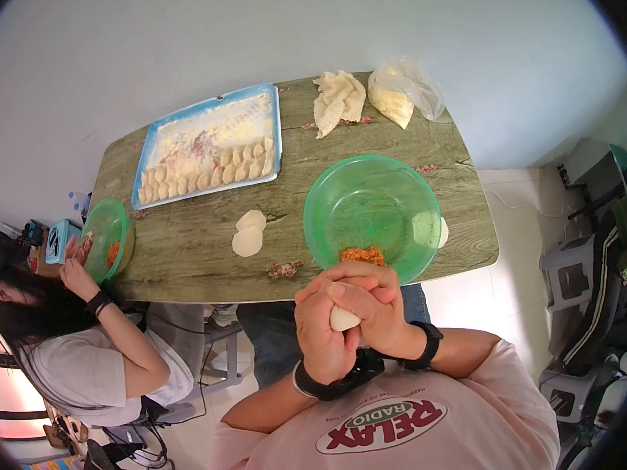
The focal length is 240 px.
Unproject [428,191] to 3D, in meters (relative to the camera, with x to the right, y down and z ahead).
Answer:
(0.201, -0.074, 0.382)

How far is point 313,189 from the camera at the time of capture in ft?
1.321

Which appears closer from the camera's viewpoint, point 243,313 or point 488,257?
point 488,257

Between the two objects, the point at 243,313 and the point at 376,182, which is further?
the point at 243,313

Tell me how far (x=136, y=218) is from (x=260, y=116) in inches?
17.34

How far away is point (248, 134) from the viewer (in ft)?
1.783

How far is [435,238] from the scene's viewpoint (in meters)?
0.367

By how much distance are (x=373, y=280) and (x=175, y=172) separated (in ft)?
1.851

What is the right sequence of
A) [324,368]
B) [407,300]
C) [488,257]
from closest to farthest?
[324,368], [488,257], [407,300]

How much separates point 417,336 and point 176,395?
26.16 inches

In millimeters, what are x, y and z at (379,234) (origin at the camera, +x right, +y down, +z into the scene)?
(126, 0, 450)

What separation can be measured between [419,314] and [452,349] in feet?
1.012

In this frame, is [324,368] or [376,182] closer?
[324,368]

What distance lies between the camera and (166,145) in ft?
1.876

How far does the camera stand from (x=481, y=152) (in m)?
1.078

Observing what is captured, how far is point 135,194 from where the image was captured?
0.519 meters

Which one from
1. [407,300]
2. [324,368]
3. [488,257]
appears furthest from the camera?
[407,300]

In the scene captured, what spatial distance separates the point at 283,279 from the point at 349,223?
0.166m

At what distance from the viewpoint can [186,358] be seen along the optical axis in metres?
0.554

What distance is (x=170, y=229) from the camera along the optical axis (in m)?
0.500

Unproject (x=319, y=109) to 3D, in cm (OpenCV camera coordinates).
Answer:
(1.8, -31.1, 54.1)

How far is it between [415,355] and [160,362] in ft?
1.551

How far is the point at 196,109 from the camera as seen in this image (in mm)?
589
